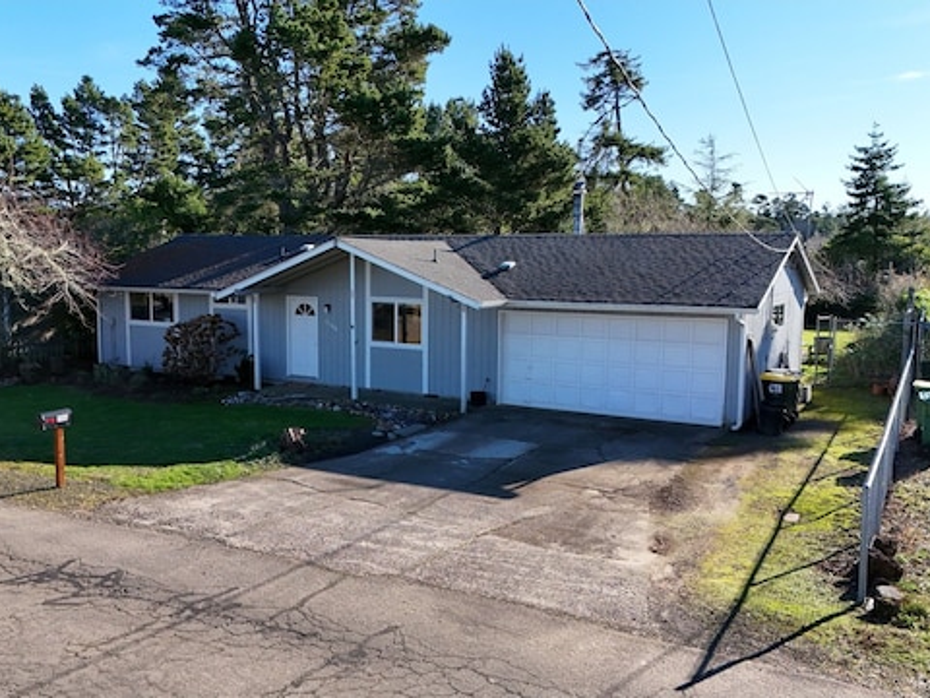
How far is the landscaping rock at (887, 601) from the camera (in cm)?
635.5
